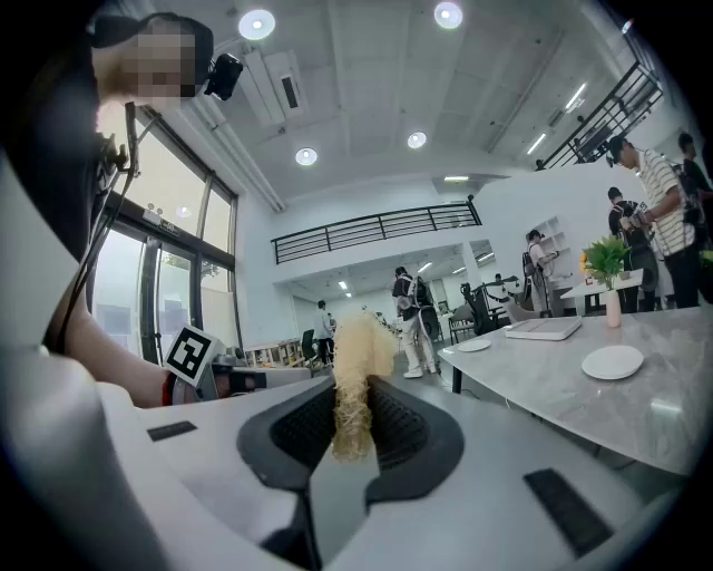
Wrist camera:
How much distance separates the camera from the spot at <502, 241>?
327 centimeters

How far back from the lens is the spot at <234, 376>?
16 centimeters

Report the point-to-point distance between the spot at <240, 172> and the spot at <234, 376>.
448 centimeters

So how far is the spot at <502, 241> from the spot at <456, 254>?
144 centimeters

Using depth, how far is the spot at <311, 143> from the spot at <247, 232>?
252 centimeters

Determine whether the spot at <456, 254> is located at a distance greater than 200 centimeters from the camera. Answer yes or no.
yes

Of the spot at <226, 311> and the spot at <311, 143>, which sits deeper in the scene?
the spot at <311, 143>

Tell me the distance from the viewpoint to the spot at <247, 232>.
321 centimeters

